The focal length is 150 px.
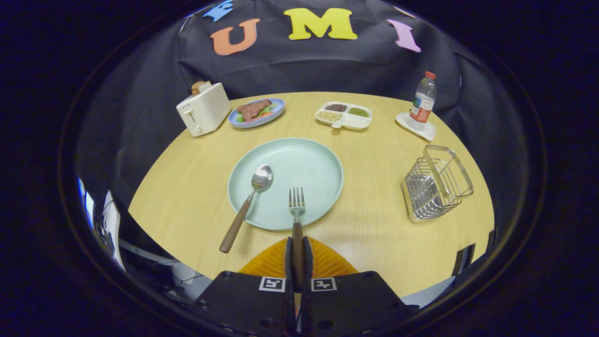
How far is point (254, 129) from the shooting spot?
0.416 metres

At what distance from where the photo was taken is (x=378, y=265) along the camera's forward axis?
0.159m

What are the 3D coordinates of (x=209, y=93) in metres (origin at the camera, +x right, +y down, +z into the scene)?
(-0.312, -0.301, 0.356)

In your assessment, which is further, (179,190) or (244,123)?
(244,123)

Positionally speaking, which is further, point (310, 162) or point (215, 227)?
point (310, 162)

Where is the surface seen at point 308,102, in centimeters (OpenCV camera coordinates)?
(1.9, -30.7, 52.1)

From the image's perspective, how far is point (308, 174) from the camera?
28.0 centimetres

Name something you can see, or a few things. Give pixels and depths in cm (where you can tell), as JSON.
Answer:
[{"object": "fork", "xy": [297, 205], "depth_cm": 23.1}, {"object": "spoon", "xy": [248, 201], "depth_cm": 22.6}, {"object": "wire cutlery holder", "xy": [435, 183]}, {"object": "cream toaster", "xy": [202, 109], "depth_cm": 34.9}, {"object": "water bottle", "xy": [423, 102]}, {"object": "pale green plate", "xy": [304, 159], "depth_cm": 30.5}]

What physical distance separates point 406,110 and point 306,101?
42.1 cm

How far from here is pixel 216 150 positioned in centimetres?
36.7

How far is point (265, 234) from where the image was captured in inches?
8.37

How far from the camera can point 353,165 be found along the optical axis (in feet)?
0.970

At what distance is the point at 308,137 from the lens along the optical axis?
1.213 feet

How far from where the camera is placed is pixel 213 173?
0.309 m

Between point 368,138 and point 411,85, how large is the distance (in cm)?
72.9

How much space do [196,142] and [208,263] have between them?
43.1 centimetres

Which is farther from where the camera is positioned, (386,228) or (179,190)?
(179,190)

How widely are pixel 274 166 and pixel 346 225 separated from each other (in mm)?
186
